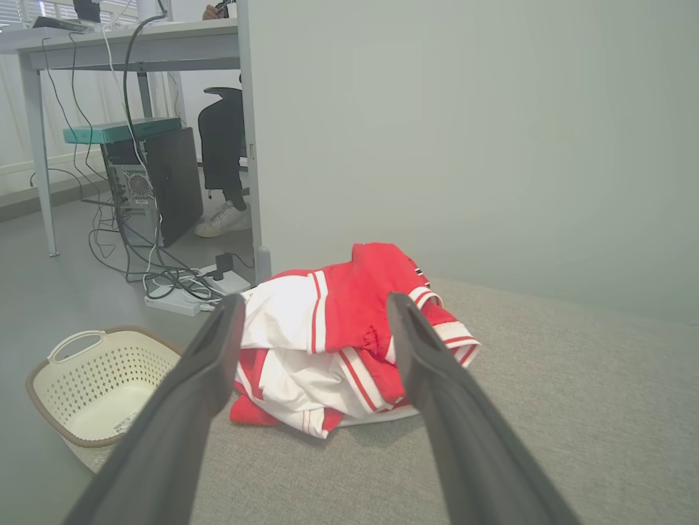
Tell me if the basket at (71, 343) is nearer to the camera than 2000 millimetres.
Answer: Yep.
Depth estimate for pixel (432, 127), please. Use millimeters. No need to be exact. Reply in plain English.
Answer: From the lens, pixel (432, 127) is about 722 millimetres away.
Taking 1300 millimetres as the threshold, is pixel (295, 244) beyond it from the camera?
Answer: Nope.
Give the depth of the garment at (358, 292) relative to the camera. Use millimeters. No need to be exact. Reply in plain English.
Answer: In this image, the depth of the garment at (358, 292) is roughly 321 millimetres.
Pixel (451, 137) is how far from the camera? Use millimeters. No need to be exact. Reply in plain English.
Answer: Pixel (451, 137) lies at roughly 719 millimetres from the camera.
Not the pixel distance, the real one: how far is the garment at (358, 292) from the basket at (71, 343)? Use millimeters. No need to be exact. Reply in plain English.
Answer: distance from the garment at (358, 292) to the basket at (71, 343) is roughly 748 millimetres
Calculate the distance from pixel (451, 137) to pixel (381, 52). Use millimeters. No need to be exact. Reply in plain English.
Answer: The direct distance between pixel (451, 137) and pixel (381, 52) works out to 209 millimetres.
